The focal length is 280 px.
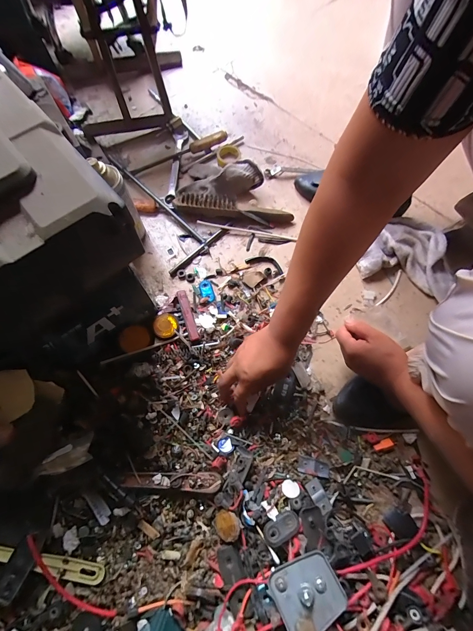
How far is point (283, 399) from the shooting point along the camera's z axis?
0.473 m

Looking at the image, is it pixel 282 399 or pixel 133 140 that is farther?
pixel 133 140

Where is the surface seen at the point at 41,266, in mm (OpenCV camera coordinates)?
(-201, -50, 292)

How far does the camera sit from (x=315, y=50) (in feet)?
2.826

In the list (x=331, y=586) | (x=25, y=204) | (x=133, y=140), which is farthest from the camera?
(x=133, y=140)

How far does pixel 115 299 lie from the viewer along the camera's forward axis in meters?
0.423

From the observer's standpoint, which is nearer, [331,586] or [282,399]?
[331,586]

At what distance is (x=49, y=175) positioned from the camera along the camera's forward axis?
29.4 centimetres

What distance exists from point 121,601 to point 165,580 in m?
0.060

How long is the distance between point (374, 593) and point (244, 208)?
652 millimetres

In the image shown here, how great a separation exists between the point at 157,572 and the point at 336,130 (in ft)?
3.199

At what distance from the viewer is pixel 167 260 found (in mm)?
585

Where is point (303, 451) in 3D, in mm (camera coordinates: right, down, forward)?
(108, 218, 456)

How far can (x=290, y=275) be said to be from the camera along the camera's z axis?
1.138ft

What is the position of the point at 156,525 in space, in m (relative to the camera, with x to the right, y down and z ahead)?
(-0.116, 0.305, 0.413)

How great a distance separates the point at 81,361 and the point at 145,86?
78.9 cm

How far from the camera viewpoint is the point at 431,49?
184 mm

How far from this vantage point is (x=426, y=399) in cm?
33.7

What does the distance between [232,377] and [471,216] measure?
490mm

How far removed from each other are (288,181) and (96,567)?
78.1cm

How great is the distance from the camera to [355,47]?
0.903 metres

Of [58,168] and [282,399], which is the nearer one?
[58,168]

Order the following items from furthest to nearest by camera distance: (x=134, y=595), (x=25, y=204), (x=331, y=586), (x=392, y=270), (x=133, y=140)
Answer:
(x=133, y=140)
(x=392, y=270)
(x=134, y=595)
(x=331, y=586)
(x=25, y=204)
